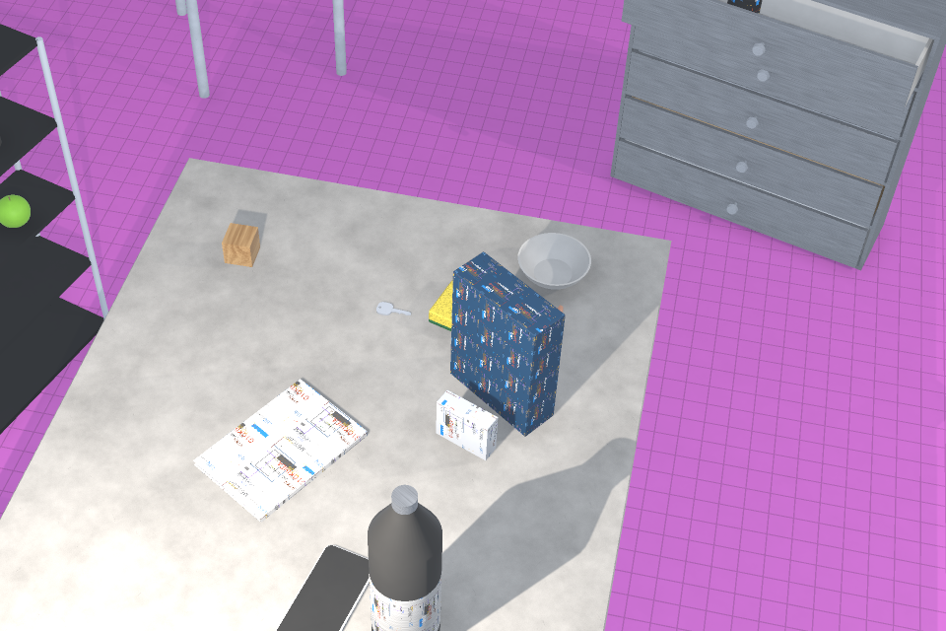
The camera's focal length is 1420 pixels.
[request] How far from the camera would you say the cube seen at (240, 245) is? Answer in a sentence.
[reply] It's roughly 2.22 m from the lens.
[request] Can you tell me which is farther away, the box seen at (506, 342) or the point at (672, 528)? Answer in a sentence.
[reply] The point at (672, 528) is more distant.
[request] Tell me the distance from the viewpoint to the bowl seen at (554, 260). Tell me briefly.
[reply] Depth: 2.28 m.
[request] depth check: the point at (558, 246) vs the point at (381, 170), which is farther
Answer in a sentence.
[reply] The point at (381, 170) sits farther back.
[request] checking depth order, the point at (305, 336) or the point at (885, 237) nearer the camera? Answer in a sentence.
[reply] The point at (305, 336) sits closer.
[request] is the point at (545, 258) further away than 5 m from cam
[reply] nope
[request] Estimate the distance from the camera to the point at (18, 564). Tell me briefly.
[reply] Roughly 1.88 m.
